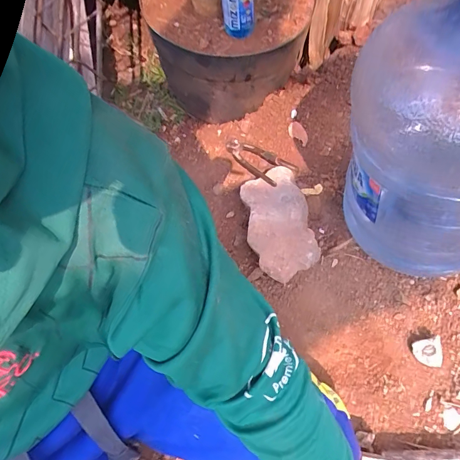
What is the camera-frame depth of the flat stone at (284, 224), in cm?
72.7
